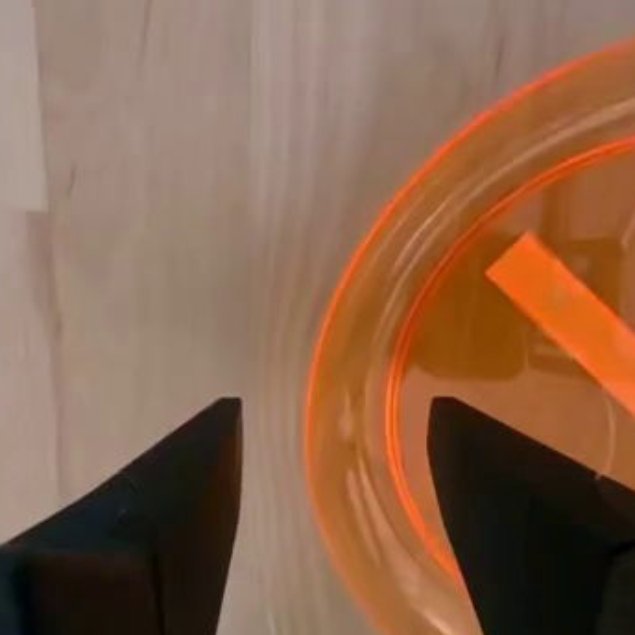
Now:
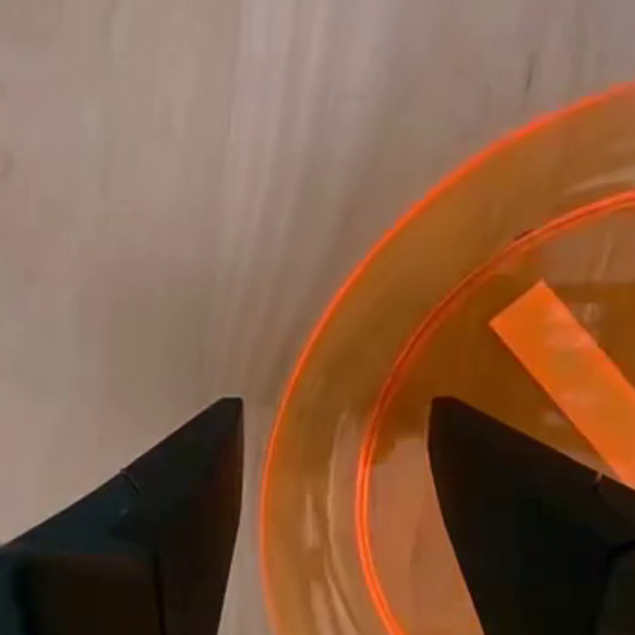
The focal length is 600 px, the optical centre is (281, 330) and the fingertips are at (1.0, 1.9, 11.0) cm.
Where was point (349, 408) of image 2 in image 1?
[374, 352]
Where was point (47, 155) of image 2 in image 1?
[103, 170]
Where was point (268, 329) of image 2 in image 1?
[300, 291]
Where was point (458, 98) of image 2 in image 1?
[440, 86]
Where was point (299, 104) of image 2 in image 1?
[307, 105]
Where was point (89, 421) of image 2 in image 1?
[159, 381]
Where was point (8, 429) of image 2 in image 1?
[92, 397]
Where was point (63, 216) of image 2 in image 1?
[123, 217]
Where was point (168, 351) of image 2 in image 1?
[219, 316]
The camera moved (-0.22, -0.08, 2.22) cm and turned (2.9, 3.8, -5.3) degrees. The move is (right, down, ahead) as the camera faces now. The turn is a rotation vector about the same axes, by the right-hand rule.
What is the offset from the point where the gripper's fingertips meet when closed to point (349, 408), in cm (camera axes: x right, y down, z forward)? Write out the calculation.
Match in image 1: (374, 352)
Lens distortion: small
With the camera's turn undone = (374, 352) rotated by (-2.9, -3.8, 5.3) degrees = (330, 389)
Disparity in x = 330 - 349 = -19 px
Pixels from centre = 330 - 281 = 49 px
Depth = (focal length * move right - pixels from centre * move ahead) / disparity = (600 * (-0.22) - 49 * 2.22) / (-19) = (-132 - 108.78) / (-19) = -240.78 / (-19) = 12.7 cm
Right of the camera = (x - centre x) * depth / focal length = (349 - 281) * 12.7 / 600 = 1.4 cm
Down from the camera = (y - centre y) * depth / focal length = (408 - 330) * 12.7 / 600 = 1.7 cm
Offset = (right, down, depth) - fingertips = (1.4, 1.7, 12.7) - (1.0, 1.9, 11.0) = (0.4, -0.2, 1.7) cm
Between the fingers? no
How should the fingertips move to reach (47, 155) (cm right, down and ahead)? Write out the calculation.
Match in image 1: (103, 170)
Lens distortion: small
With the camera's turn undone = (103, 170) rotated by (-2.9, -3.8, 5.3) degrees = (76, 181)
Disparity in x = 76 - 47 = 29 px
Pixels from centre = 76 - 281 = -205 px
Depth = (focal length * move right - pixels from centre * move ahead) / disparity = (600 * (-0.22) - (-205) * 2.22) / 29 = (-132 - (-455.1)) / 29 = 323.1 / 29 = 11.1 cm
Right of the camera = (x - centre x) * depth / focal length = (47 - 281) * 11.1 / 600 = -4.3 cm
Down from the camera = (y - centre y) * depth / focal length = (155 - 330) * 11.1 / 600 = -3.2 cm
Offset = (right, down, depth) - fingertips = (-4.3, -3.2, 11.1) - (1.0, 1.9, 11.0) = (-5.3, -5.1, 0.1) cm
Between the fingers? no
